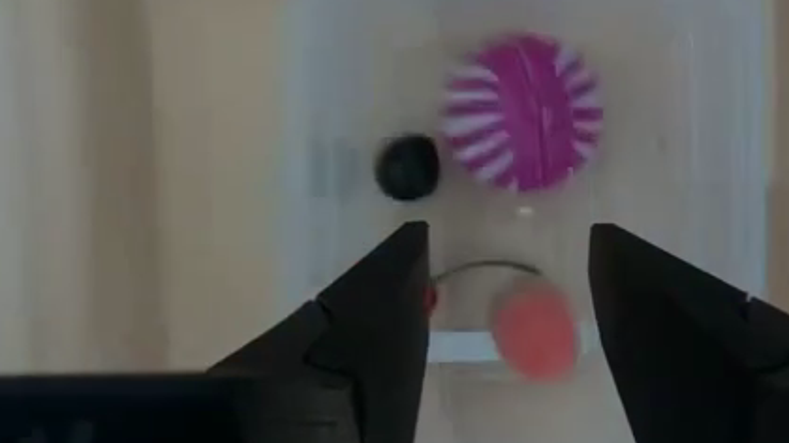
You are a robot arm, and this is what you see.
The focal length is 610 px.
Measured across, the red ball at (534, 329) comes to 31 millimeters.
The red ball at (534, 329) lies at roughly 222 millimeters from the camera.
